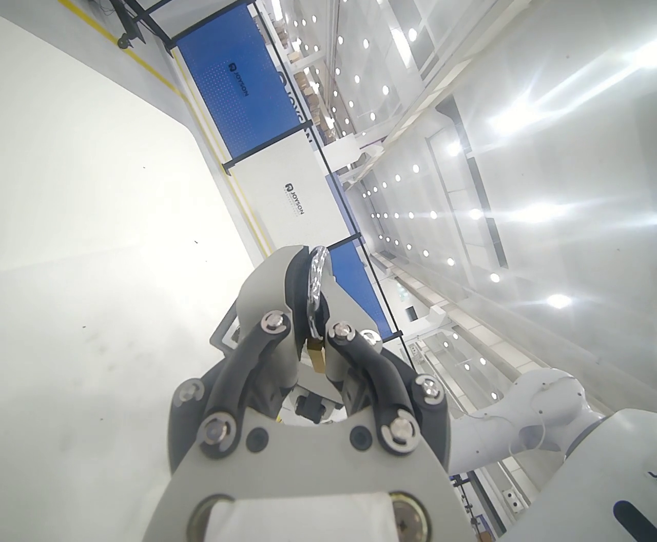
Input: I want to know how far the spot at pixel <501, 203> is from the camera. I need it in meters. Leave out the unit.
Output: 3.45
Input: Tell me how far it is between the spot at pixel <210, 142> and the table @ <101, 169>. I need it in meters. Leave out the unit.
Output: 2.99
Input: Is the spot at pixel <240, 214> further away from the camera than the table @ <101, 169>? (Y/N)
Output: Y.
Input: is the spot at pixel <517, 269> more distant from the lens than the spot at pixel <210, 142>
(Y/N)
Output: Y.
